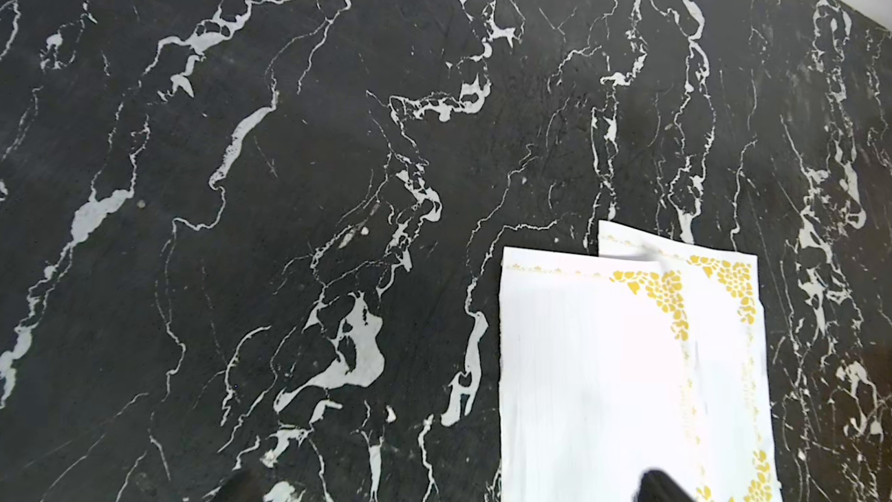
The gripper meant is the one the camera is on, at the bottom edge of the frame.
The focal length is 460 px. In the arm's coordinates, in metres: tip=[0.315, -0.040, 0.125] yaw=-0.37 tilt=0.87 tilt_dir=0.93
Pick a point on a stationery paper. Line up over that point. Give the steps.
Stationery paper: at (592, 407)
Where the gripper would land: (373, 458)
Offset right in the picture: about 0.103 m
Offset up in the picture: about 0.019 m
Picture right, in the arm's axes = (cos(yaw), sin(yaw)) = (cos(-0.37), sin(-0.37)) = (0.932, -0.362)
Picture up, in the arm's axes = (-sin(yaw), cos(yaw)) = (0.362, 0.932)
Move = offset right * picture right + offset up * picture up = 0.103 * (0.932, -0.362) + 0.019 * (0.362, 0.932) = (0.103, -0.020) m
New position = tip + move = (0.315, -0.040) + (0.103, -0.020) = (0.418, -0.060) m
Distance to move = sqrt(0.103^2 + (-0.020)^2) = 0.105 m
Lined up before the move (within 0.02 m)? 0.105 >= 0.02, so no
